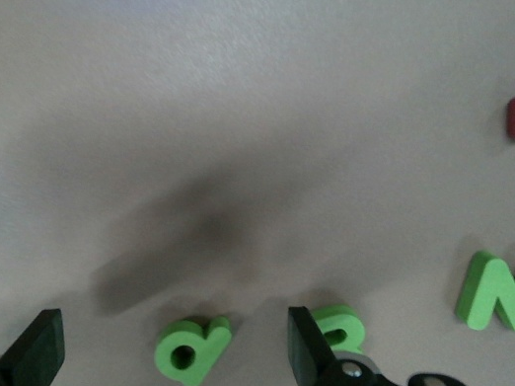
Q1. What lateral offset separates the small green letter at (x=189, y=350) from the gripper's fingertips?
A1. 0.6 centimeters to the right.

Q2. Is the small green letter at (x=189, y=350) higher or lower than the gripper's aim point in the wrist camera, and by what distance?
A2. 1.7 centimeters down.

